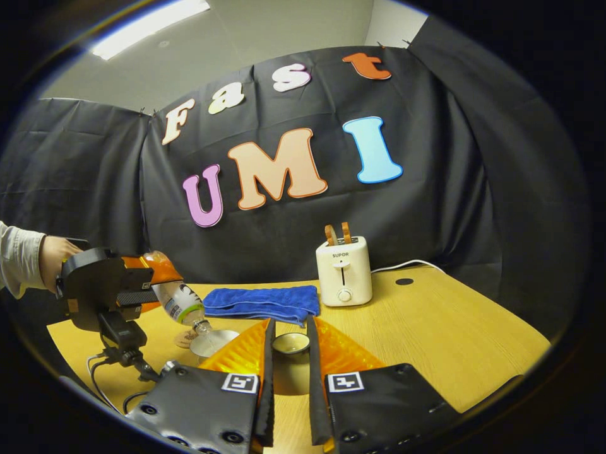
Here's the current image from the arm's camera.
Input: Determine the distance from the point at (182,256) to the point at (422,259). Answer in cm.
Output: 113.8
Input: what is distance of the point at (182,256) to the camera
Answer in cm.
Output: 94.5
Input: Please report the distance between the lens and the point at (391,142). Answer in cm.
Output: 64.8
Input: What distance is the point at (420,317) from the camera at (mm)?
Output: 313
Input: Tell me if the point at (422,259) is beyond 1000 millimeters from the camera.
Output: no
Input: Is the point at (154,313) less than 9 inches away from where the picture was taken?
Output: no
